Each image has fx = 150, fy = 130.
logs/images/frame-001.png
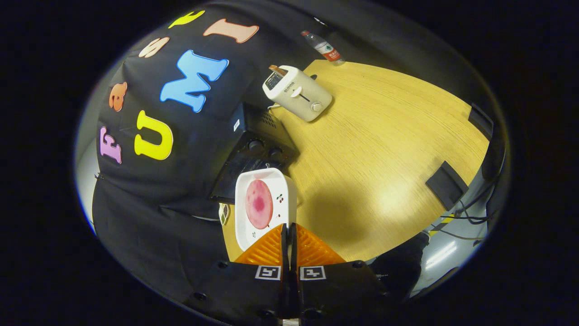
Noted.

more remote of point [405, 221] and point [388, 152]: point [388, 152]
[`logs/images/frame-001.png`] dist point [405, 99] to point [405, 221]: 0.292 m
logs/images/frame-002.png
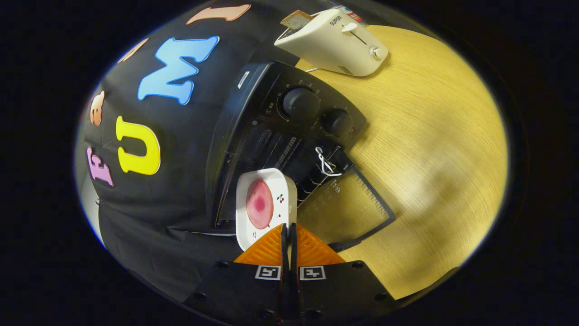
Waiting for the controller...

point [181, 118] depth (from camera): 0.416 m
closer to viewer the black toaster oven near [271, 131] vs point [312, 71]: the black toaster oven near [271, 131]
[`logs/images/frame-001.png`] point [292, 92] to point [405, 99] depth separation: 0.105 m
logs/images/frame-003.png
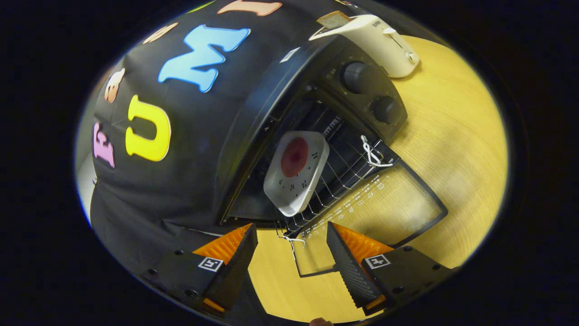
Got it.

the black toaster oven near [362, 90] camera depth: 0.108 m
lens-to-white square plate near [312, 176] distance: 0.220 m
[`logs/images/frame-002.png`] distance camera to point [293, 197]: 0.150 m
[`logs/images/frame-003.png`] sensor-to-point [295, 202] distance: 0.229 m
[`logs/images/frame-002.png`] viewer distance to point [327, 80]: 0.315 m
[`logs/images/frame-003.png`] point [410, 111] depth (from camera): 0.164 m
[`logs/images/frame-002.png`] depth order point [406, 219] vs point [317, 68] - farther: point [317, 68]
